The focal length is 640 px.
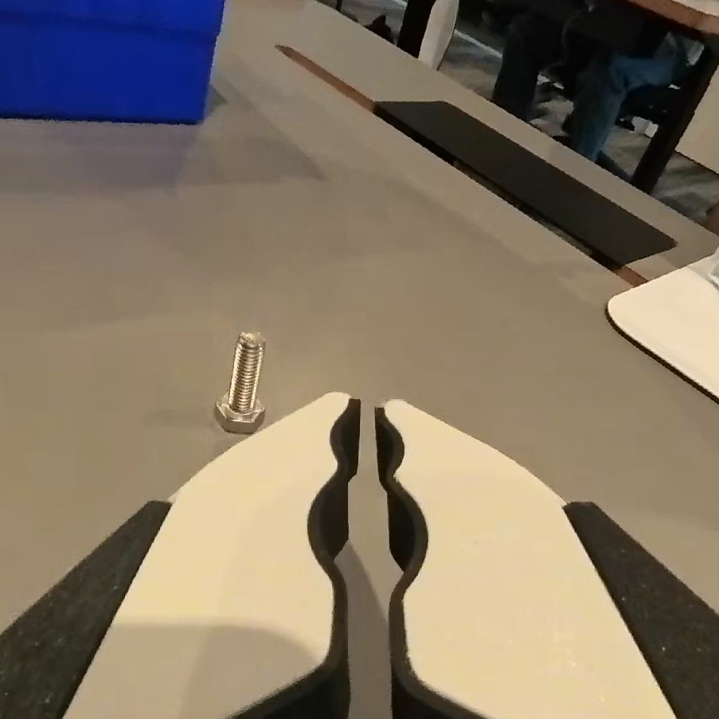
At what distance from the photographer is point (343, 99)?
1.832ft

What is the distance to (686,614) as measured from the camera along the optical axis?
0.07 m

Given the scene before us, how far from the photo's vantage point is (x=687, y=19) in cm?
148.1

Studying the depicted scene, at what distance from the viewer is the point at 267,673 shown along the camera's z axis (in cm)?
6.5

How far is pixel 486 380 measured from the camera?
29.5cm

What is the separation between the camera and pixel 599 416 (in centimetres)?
29.5

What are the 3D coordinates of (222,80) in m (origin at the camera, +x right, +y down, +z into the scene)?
(-0.100, -0.198, 0.517)

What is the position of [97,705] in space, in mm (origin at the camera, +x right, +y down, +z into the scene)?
(-27, 36, 62)

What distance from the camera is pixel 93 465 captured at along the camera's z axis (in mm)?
203

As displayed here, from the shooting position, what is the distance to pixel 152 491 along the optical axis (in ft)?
0.66

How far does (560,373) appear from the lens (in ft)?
1.03
